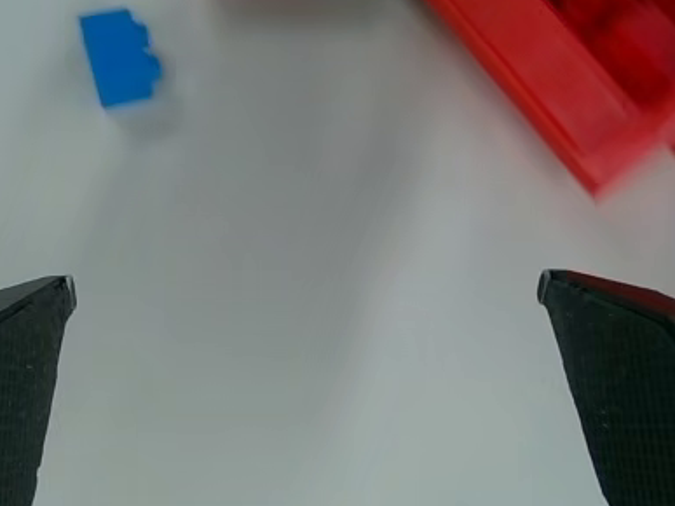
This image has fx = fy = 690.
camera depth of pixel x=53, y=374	0.094 m
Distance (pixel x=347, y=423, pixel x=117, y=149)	0.124 m
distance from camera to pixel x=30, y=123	0.241 m
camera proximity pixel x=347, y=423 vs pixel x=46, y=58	Pixel x=347, y=423
